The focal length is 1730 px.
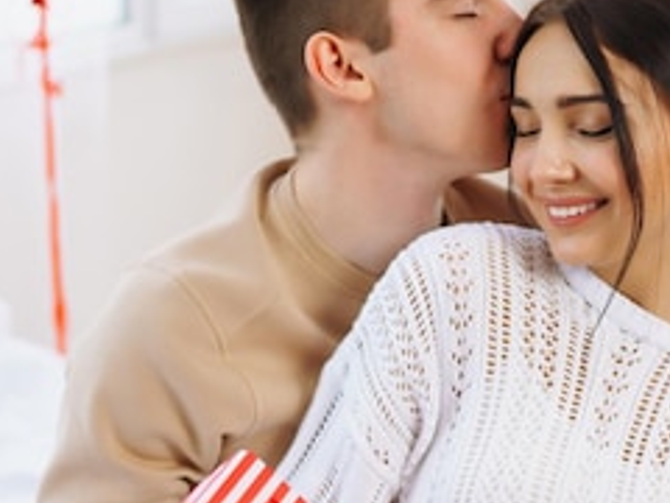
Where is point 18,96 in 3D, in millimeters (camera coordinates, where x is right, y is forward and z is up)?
(-543, 2980, 265)

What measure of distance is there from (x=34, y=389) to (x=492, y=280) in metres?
0.94

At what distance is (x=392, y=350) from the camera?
1.42m

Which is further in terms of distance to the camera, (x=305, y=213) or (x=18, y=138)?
(x=18, y=138)

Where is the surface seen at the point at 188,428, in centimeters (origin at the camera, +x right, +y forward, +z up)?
(-13, 148, -15)

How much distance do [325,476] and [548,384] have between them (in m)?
0.20

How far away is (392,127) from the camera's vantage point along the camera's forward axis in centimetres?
158

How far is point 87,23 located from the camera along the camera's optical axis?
328 cm

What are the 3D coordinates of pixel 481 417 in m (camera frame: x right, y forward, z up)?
(0.12, 1.39, -0.13)

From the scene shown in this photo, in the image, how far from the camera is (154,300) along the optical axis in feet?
4.87

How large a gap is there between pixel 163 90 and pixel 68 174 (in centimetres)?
45

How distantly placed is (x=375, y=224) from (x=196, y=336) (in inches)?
8.4

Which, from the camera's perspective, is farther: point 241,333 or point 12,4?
point 12,4

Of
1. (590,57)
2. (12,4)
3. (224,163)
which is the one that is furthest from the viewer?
(224,163)

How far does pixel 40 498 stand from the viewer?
4.84ft

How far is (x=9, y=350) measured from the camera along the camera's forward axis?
2308 mm

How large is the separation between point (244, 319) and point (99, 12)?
6.36ft

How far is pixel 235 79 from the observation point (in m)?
3.69

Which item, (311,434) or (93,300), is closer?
(311,434)

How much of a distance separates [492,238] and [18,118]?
1665mm

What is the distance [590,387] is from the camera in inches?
55.1

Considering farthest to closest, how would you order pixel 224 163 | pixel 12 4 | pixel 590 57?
pixel 224 163
pixel 12 4
pixel 590 57

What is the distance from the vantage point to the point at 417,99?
156cm
